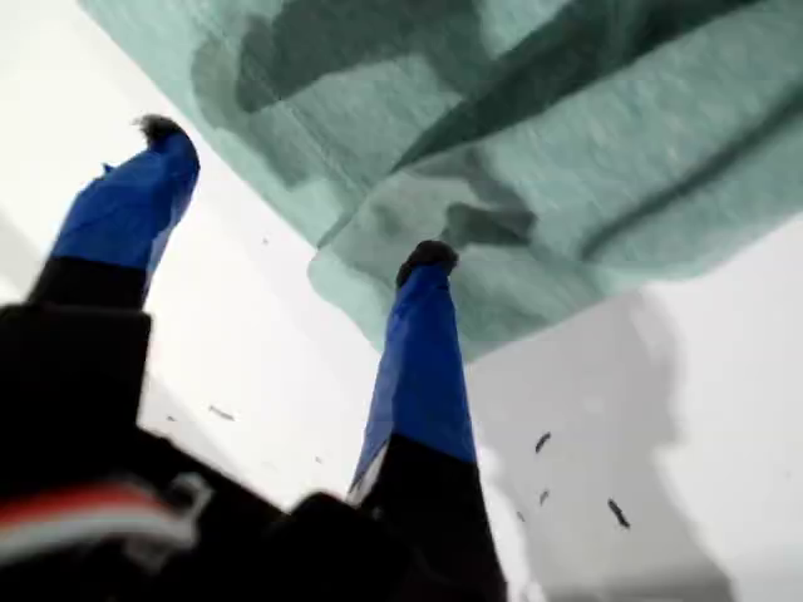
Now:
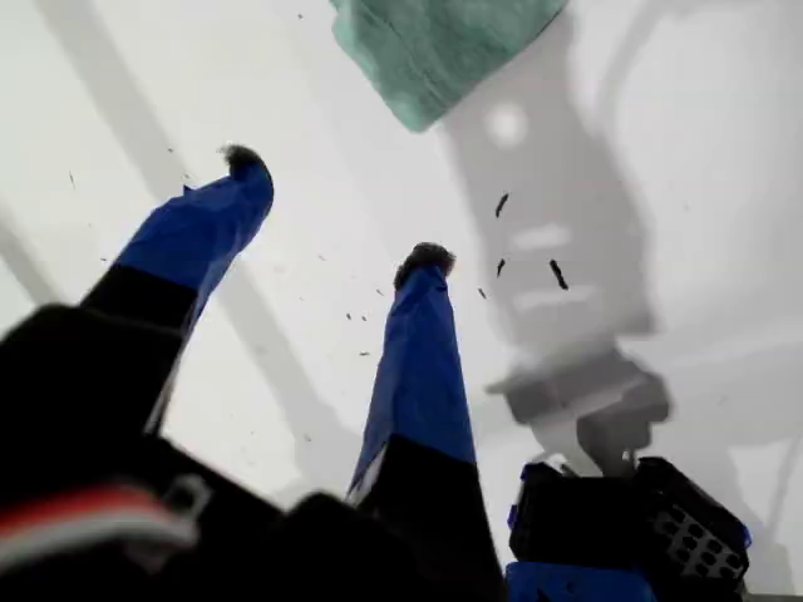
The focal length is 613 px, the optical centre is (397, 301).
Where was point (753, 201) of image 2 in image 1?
out of view
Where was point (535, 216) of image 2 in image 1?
[581, 463]
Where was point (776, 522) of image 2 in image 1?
out of view
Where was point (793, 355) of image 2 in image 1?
out of view
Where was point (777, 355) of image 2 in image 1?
out of view
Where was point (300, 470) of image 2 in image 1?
out of view
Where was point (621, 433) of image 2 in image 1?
out of view
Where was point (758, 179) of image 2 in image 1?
out of view
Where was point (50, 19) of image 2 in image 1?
out of view
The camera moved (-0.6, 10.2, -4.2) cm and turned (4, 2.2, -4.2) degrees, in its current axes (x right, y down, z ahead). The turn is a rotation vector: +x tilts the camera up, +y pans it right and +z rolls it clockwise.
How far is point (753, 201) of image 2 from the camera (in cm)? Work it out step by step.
Same point in image 1: out of view, so can't triangulate
Depth ~ 20.5 cm
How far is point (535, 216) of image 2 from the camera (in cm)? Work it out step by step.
Same point in image 1: (581, 463)
Lens distortion: small
Without the rotation = (581, 463) rotated by (-4, -2.2, 4.2) degrees = (545, 520)
Disparity in y = 520 - 216 = 304 px
Pixels from centre = 520 - 301 = 219 px
Depth = (focal length * move down - pixels from centre * move ahead) / disparity = (613 * 10.2 - 219 * (-4.2)) / 304 = (6252.6 - (-919.8)) / 304 = 7172.4 / 304 = 23.6 cm
